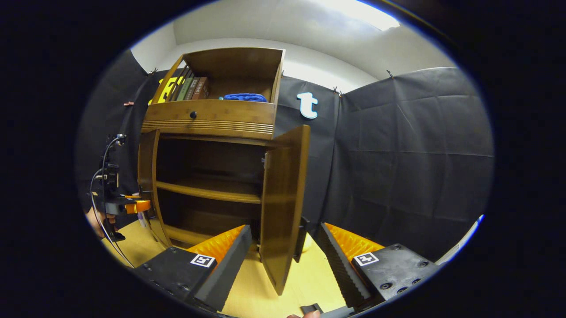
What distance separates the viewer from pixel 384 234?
587 mm

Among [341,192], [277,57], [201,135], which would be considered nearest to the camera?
[201,135]

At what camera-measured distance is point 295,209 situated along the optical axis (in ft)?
0.639

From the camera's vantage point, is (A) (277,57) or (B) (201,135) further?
(A) (277,57)

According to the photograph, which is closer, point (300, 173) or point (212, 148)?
point (300, 173)

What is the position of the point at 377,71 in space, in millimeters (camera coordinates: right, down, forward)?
(1454, -1622, 1401)

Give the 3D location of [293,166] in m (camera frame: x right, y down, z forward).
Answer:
(0.014, 0.007, 0.218)

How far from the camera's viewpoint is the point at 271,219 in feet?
1.075

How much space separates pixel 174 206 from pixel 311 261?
0.842 m

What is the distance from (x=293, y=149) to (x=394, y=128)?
81.8 centimetres

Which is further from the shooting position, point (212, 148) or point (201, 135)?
point (212, 148)

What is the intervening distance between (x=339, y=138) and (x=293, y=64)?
96.7 cm

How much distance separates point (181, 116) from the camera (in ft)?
1.258

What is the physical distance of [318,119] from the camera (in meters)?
1.142

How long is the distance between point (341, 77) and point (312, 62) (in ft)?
1.302

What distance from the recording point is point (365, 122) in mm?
895

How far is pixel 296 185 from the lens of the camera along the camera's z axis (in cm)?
19.6

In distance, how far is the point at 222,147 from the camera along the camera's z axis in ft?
2.507

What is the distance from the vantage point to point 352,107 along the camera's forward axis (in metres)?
1.039

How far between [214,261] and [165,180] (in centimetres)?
65.5

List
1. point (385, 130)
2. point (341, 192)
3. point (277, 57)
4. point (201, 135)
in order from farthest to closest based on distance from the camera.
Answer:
point (341, 192)
point (385, 130)
point (277, 57)
point (201, 135)

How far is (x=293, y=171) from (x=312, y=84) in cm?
129.4

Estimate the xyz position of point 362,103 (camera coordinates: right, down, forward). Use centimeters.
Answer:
(63.4, -54.6, 92.8)
